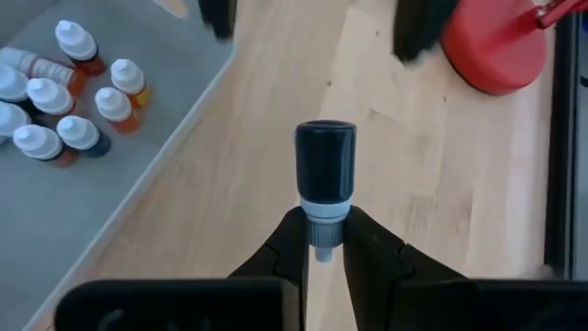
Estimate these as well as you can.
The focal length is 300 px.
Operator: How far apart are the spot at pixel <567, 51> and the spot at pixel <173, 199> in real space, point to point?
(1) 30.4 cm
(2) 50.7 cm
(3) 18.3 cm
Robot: 2
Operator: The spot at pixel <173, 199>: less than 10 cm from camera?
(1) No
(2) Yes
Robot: 1
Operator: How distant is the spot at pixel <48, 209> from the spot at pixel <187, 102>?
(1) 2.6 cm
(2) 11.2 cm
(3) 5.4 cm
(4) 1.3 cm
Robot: 2
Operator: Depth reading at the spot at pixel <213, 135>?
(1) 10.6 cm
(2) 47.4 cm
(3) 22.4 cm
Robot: 3
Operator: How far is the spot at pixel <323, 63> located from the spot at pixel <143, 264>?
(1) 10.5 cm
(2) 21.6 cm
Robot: 2
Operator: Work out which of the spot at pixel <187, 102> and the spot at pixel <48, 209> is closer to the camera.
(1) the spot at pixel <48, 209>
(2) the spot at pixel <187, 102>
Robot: 1
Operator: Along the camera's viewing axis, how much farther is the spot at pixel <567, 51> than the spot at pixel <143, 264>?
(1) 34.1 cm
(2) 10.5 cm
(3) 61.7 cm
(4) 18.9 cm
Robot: 4
